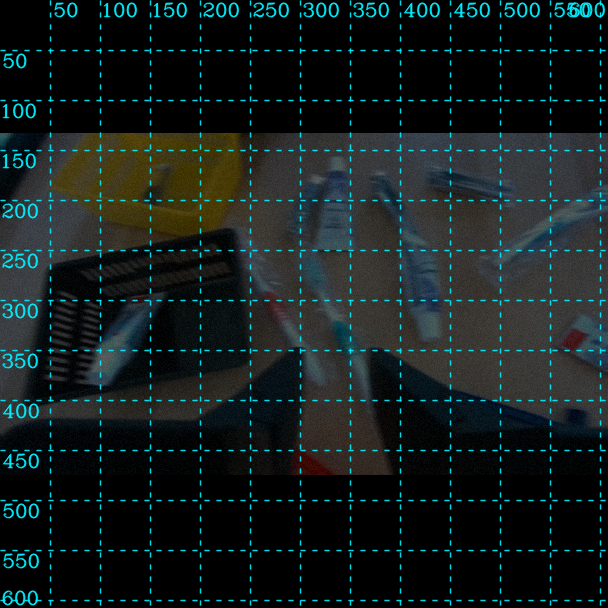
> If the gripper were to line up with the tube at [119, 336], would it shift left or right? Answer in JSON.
{"result": "left"}
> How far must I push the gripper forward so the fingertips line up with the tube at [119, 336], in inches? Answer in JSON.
{"result_in": 4.2}
